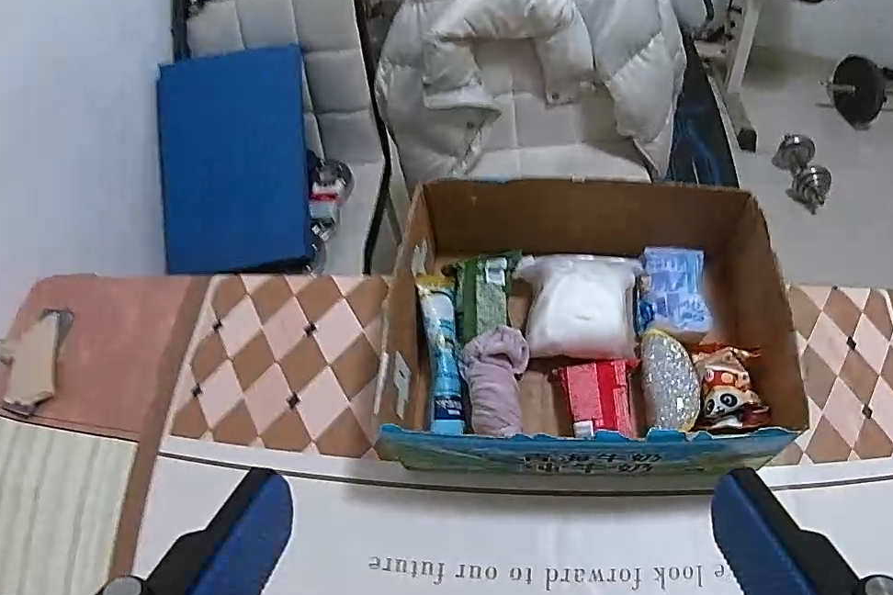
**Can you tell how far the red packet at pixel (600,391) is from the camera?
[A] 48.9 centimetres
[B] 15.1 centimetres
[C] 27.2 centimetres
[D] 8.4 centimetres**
[A] 48.9 centimetres

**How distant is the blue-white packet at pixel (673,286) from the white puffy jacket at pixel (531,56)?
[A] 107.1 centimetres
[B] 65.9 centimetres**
[B] 65.9 centimetres

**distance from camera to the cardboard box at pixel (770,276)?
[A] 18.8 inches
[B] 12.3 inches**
[A] 18.8 inches

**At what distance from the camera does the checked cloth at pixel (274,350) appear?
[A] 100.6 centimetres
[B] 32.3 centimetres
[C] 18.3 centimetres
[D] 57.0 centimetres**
[D] 57.0 centimetres

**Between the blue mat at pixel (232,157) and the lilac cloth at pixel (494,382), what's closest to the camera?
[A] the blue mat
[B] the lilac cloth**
[B] the lilac cloth

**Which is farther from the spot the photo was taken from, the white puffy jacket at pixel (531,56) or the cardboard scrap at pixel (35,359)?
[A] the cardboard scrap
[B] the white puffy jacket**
[B] the white puffy jacket

